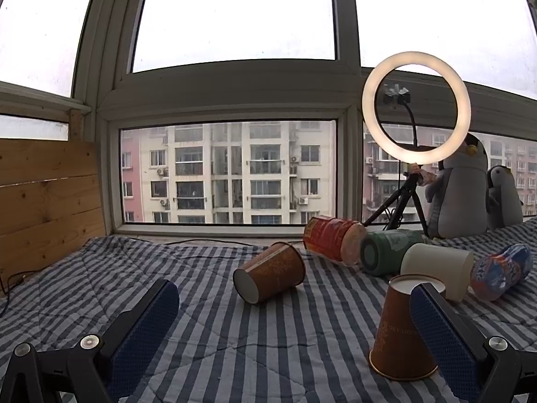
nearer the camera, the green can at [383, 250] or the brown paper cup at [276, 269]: brown paper cup
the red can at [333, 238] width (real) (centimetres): 7
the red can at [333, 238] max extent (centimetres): 11
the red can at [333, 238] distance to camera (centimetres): 49
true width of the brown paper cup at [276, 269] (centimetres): 6
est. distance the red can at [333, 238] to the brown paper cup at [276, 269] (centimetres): 15
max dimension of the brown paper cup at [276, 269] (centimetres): 10
